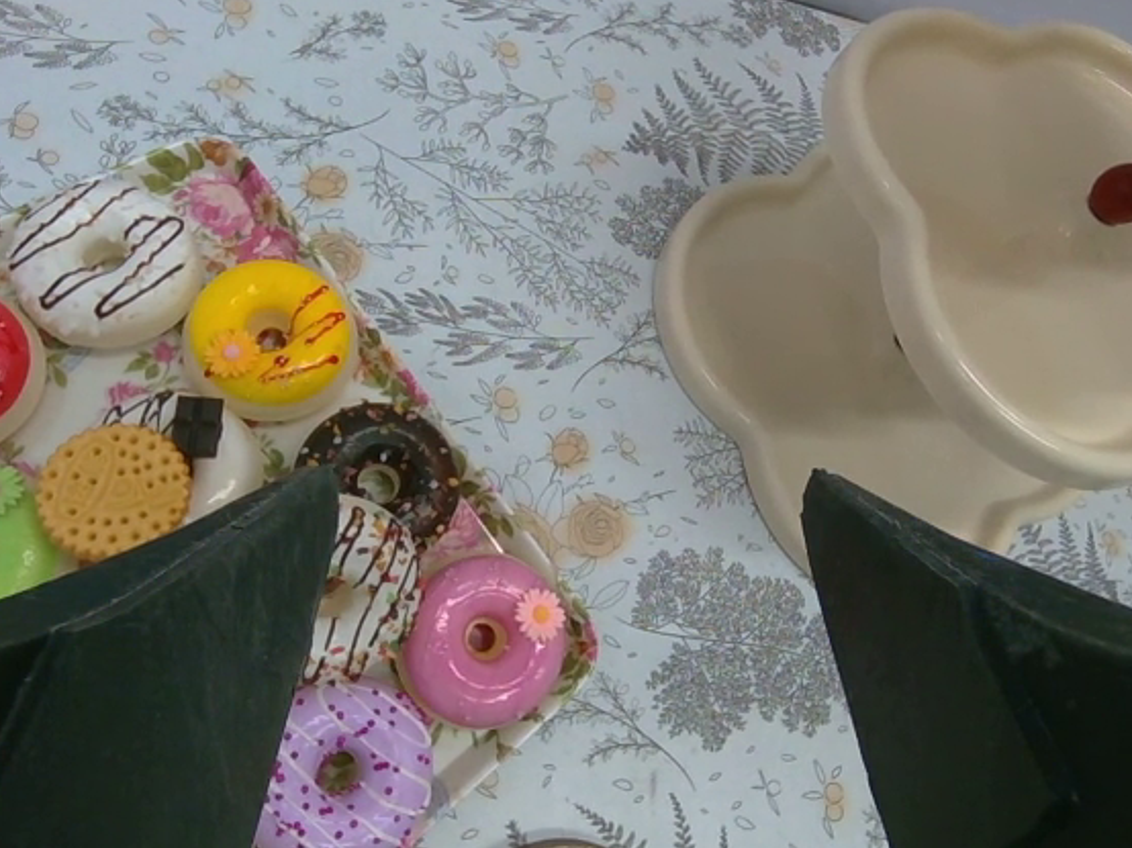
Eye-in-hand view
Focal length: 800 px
To push the yellow donut at (270, 330) away from the pink donut at (468, 663), which side of the yellow donut at (270, 330) does my hand go on, right or left, from the camera's view?
A) right B) left
A
Turn the image a quarter turn counterclockwise. Which of the purple donut at (352, 773) or the chocolate donut at (393, 458) would then be further right?
A) the purple donut B) the chocolate donut
A
Rotate the picture 90 degrees clockwise: which edge, bottom or top, is the chocolate donut at (393, 458) now closer to?
A) top B) bottom
A
Cropping away the lower part of the picture bit by bit, which of the chocolate donut at (393, 458) or the purple donut at (352, 773) is the last to remain?
A) the purple donut B) the chocolate donut
B
If I pad the canvas so the floral tray at (233, 207) ends up centred, which side needs no padding, right or left?
A) left B) right
B
If the yellow donut at (270, 330) were spun around to face directly away from the pink donut at (468, 663), which side of the picture would it be facing, left or right?
A) left B) right
A
